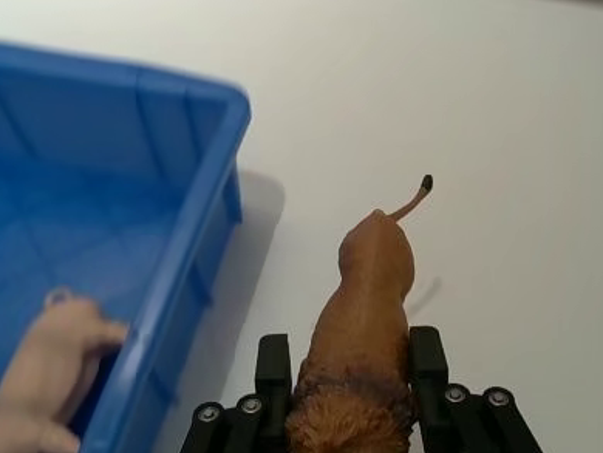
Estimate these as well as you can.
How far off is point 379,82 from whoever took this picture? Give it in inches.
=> Approximately 14.5 inches.
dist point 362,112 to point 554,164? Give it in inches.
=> Approximately 4.4 inches.
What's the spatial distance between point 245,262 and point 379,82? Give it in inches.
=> Approximately 5.8 inches.
